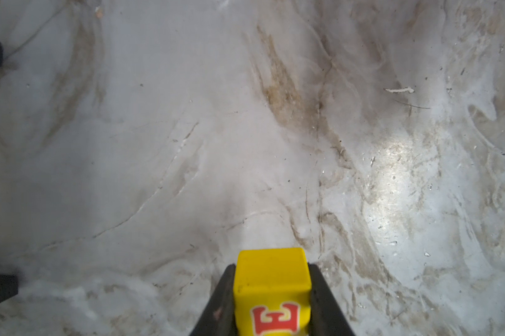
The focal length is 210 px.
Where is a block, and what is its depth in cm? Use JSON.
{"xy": [271, 281], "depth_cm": 7.9}
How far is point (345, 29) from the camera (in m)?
0.124
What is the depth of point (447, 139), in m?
0.138
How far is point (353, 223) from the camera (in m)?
0.144
